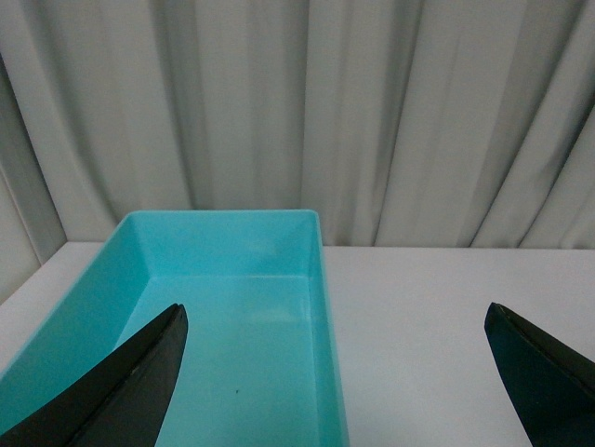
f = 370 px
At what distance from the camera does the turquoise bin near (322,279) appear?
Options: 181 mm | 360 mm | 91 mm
360 mm
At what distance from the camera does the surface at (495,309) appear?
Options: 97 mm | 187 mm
97 mm
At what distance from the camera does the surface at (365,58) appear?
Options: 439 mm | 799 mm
439 mm
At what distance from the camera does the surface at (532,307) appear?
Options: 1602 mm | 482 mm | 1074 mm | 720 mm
482 mm
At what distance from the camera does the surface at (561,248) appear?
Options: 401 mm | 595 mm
595 mm
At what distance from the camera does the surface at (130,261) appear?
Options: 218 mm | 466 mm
466 mm
